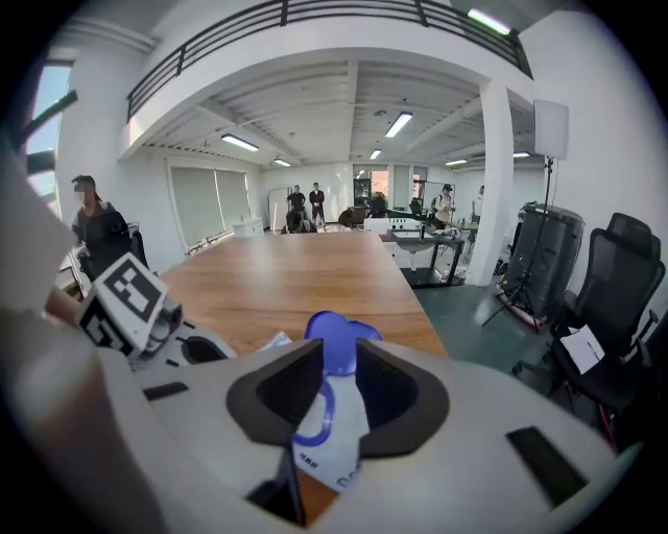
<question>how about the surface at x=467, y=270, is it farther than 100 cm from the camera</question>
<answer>yes</answer>
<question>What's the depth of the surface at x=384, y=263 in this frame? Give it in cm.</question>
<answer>I'd estimate 49.8 cm.</answer>
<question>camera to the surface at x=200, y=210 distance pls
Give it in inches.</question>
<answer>Maybe 142.6 in.</answer>
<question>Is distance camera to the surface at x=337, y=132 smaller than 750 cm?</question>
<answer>yes</answer>
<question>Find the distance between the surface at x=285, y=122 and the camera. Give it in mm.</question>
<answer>Roughly 2538 mm from the viewpoint.</answer>
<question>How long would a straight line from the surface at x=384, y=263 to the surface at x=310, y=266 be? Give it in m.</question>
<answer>The distance is about 0.240 m.</answer>
